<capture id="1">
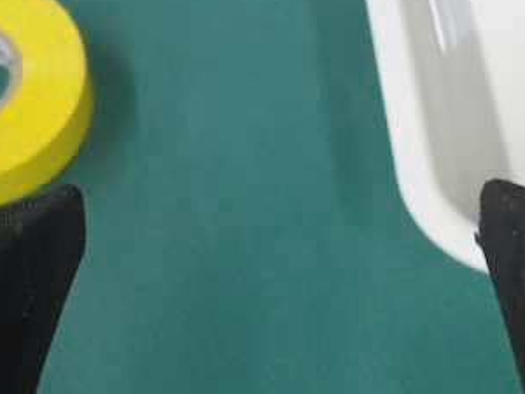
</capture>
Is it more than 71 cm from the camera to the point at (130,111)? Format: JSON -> {"answer": false}
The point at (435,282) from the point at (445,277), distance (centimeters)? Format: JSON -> {"answer_cm": 0.3}
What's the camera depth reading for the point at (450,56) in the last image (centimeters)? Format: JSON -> {"answer_cm": 35.7}
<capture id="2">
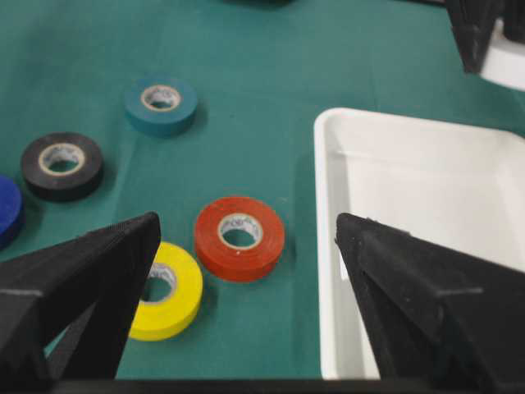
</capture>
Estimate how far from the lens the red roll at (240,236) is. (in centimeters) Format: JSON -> {"answer_cm": 43.8}
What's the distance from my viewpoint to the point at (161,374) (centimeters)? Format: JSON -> {"answer_cm": 36.0}
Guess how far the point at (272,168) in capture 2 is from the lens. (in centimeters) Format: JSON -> {"answer_cm": 49.2}
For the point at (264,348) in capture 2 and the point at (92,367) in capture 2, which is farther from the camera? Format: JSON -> {"answer": "point at (264,348) in capture 2"}
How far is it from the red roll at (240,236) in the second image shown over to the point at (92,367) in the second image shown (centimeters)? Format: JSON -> {"answer_cm": 32.3}
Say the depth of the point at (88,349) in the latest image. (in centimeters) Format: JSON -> {"answer_cm": 12.0}
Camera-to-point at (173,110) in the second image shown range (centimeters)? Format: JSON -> {"answer_cm": 49.7}
